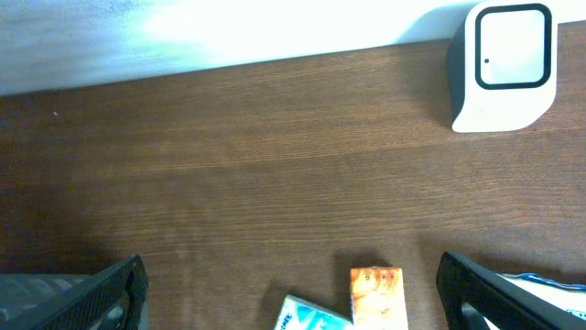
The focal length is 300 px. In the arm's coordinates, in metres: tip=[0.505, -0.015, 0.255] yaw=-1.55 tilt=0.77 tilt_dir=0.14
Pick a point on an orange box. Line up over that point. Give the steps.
Orange box: pixel (379, 311)
Spot straight below the gripper: (318, 263)
Offset right in the picture ≈ 0.061 m
Offset up in the picture ≈ -0.045 m
Picture right, in the arm's axes = (cos(yaw), sin(yaw)) = (cos(-1.55), sin(-1.55)) = (0.021, -1.000)
Picture up, in the arm's axes = (-sin(yaw), cos(yaw)) = (1.000, 0.021)
Move = offset right × picture right + offset up × picture up = 0.061 × (0.021, -1.000) + (-0.045) × (1.000, 0.021) = (-0.044, -0.062) m
New position = tip + move = (0.505, -0.015) + (-0.044, -0.062) = (0.461, -0.077) m
Distance to move = √((-0.044)² + (-0.062)²) = 0.076 m
Lined up already (within 0.02 m)? 0.076 ≥ 0.02, so no
